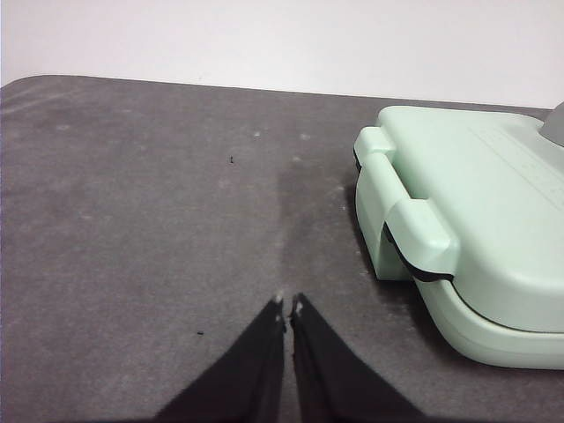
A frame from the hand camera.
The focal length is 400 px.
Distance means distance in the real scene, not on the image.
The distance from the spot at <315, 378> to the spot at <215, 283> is 8.7in.
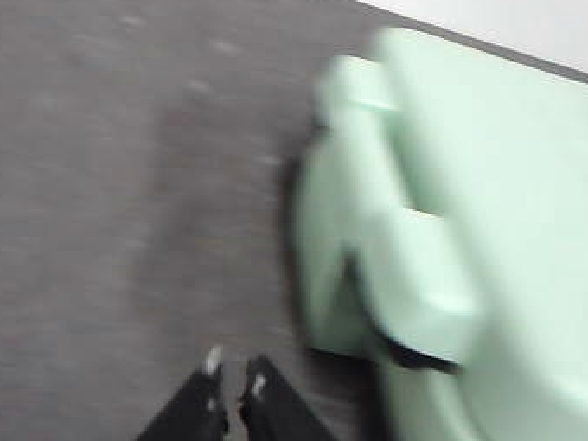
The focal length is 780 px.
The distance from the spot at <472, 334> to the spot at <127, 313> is 5.1in.
